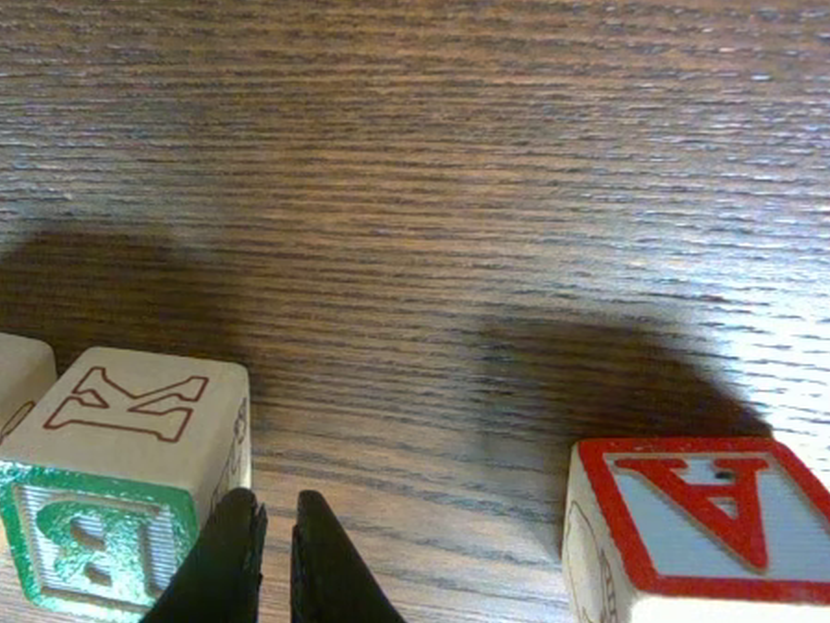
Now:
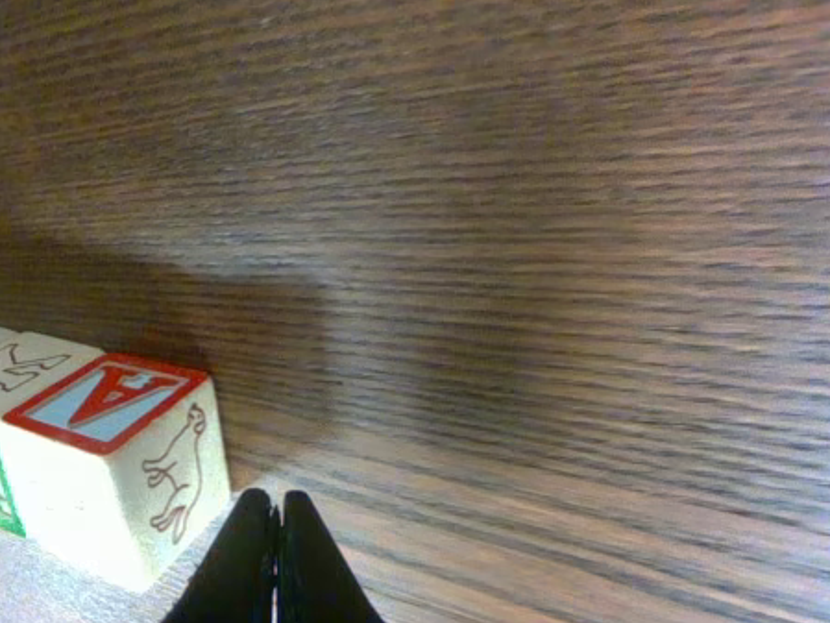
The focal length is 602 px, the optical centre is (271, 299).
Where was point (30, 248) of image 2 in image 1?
[51, 222]
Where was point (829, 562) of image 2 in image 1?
out of view
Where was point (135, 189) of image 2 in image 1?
[274, 158]
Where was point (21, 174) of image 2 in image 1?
[58, 118]
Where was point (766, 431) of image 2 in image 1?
out of view
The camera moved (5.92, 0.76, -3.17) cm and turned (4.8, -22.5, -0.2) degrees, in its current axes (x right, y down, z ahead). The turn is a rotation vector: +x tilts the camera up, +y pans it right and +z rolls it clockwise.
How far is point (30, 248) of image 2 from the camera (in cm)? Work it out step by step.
Same point in image 1: (51, 222)
Lens distortion: small
With the camera's turn undone = (51, 222) rotated by (-4.8, 22.5, 0.2) degrees = (297, 276)
Parallax in x = 297 - 30 = 267 px
Pixels from centre = 297 - 271 = 26 px
Depth = (focal length * move right - pixels from centre * move ahead) / parallax = (602 * 5.92 - 26 * (-3.17)) / 267 = (3563.84 - (-82.42)) / 267 = 3646.26 / 267 = 13.7 cm
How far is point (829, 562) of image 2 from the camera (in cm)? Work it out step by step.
Same point in image 1: out of view, so can't triangulate
Depth by eye: about 7.4 cm
